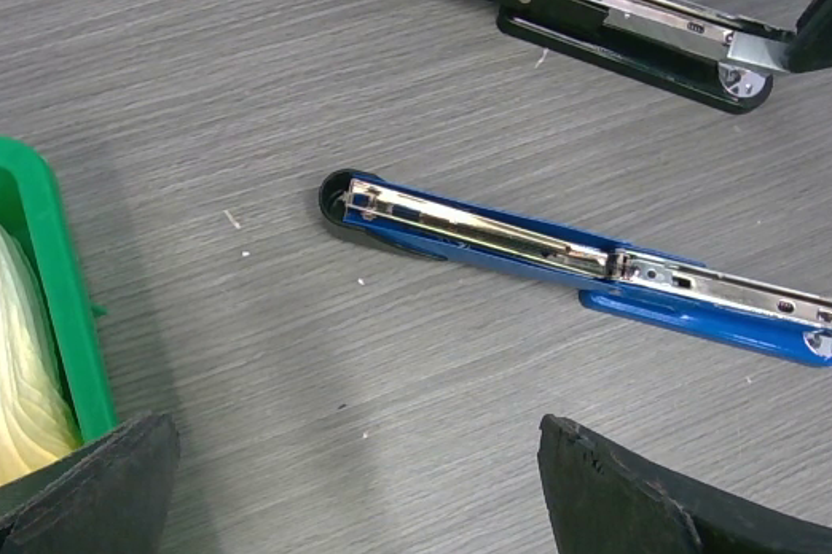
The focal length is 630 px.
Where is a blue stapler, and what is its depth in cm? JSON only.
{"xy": [663, 290], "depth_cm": 29.3}
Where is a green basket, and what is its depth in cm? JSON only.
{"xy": [2, 174], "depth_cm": 22.6}
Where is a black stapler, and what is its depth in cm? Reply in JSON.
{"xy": [695, 51], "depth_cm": 30.7}
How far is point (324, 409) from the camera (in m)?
0.29
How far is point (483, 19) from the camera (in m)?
0.32
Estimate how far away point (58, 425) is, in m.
0.23
